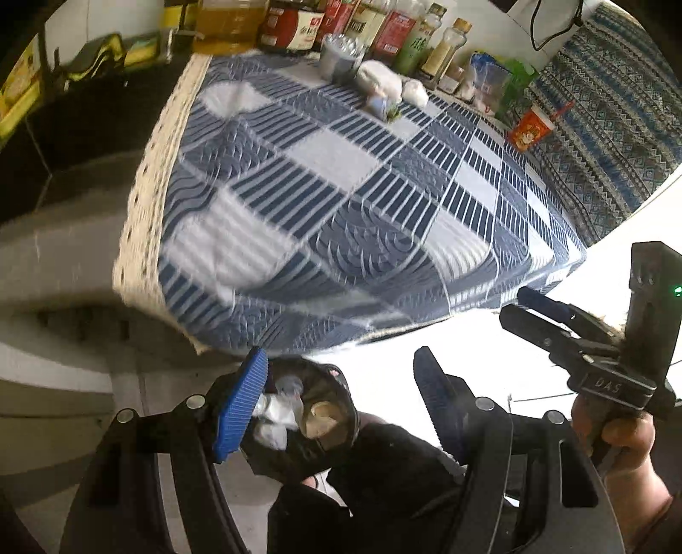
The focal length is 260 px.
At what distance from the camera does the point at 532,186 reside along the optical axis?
43.2cm

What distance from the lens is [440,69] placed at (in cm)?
38.8

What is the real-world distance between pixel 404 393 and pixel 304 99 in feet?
3.76

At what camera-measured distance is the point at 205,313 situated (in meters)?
0.18

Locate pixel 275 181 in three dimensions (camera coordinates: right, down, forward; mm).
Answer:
(-55, -84, 199)

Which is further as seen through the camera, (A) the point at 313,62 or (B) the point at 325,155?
(A) the point at 313,62

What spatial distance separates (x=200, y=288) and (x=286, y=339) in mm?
167

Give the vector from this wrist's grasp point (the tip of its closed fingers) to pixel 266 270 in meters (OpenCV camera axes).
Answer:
(-0.051, -0.045, 0.042)

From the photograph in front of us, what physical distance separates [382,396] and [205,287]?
1.05 meters

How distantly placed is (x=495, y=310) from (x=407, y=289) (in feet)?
1.85

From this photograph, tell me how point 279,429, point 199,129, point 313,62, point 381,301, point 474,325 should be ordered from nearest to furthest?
1. point 199,129
2. point 381,301
3. point 313,62
4. point 279,429
5. point 474,325

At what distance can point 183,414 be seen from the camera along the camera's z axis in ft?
0.21

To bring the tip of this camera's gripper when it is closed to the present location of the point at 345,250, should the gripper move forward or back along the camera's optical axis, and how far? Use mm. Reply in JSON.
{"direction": "forward", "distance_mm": 66}

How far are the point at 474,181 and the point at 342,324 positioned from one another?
0.930ft

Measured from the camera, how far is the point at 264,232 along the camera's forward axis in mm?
177

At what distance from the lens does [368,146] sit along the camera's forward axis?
263mm

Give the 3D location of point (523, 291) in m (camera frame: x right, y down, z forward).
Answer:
(0.172, 0.006, 0.208)

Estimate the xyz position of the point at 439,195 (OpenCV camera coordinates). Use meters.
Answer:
(0.109, -0.100, 0.270)

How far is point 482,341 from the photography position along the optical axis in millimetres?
1307

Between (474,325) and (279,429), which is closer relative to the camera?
(279,429)

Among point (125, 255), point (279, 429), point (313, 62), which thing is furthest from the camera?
point (279, 429)

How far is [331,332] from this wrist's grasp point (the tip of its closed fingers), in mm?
254

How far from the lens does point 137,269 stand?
137mm

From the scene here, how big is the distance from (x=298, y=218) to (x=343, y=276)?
0.06 meters

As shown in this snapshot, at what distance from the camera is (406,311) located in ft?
1.26

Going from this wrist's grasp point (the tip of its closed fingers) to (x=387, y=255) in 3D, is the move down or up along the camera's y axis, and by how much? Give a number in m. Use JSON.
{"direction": "up", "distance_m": 0.058}

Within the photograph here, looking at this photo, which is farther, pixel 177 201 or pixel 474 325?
pixel 474 325
